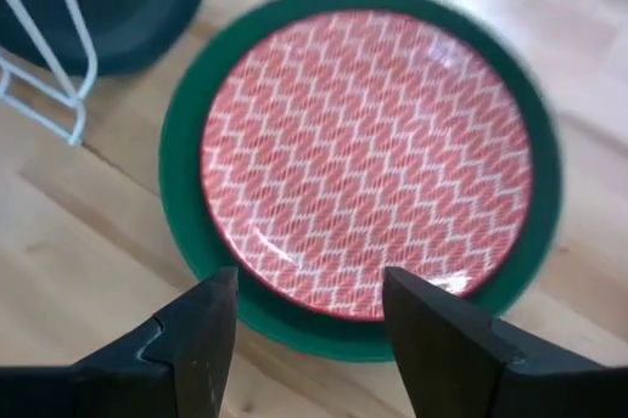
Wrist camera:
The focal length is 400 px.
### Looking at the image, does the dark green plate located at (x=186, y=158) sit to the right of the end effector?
No

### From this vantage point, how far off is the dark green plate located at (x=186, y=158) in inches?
10.0 inches

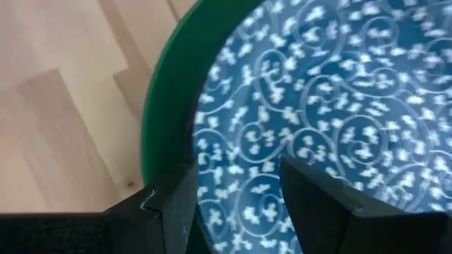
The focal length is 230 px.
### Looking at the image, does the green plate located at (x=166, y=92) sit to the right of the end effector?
No

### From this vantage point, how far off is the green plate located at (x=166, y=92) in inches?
4.8 inches

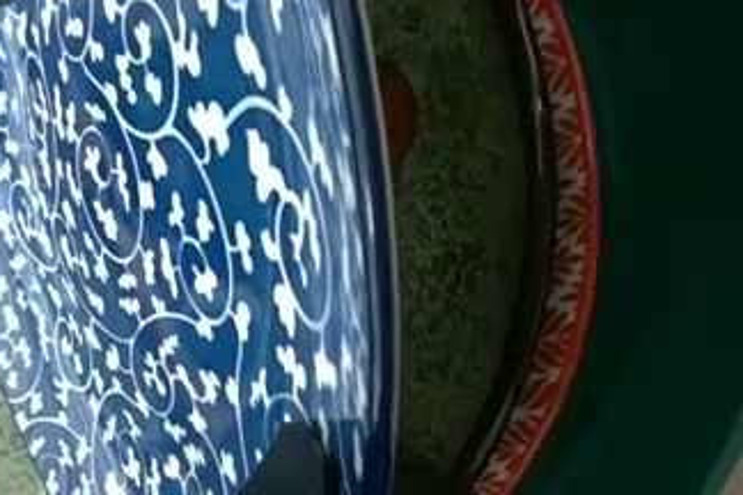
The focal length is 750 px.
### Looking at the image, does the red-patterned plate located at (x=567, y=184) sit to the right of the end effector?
Yes

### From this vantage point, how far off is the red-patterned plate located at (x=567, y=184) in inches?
5.5 inches

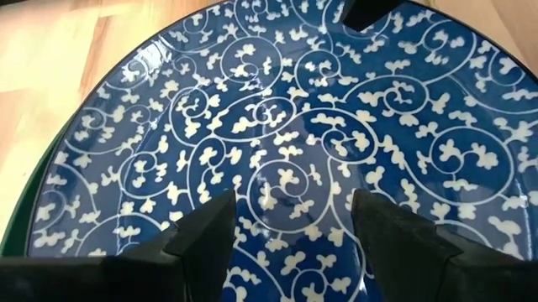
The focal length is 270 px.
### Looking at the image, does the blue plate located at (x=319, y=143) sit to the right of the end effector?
Yes

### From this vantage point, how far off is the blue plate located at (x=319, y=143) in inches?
4.6 inches

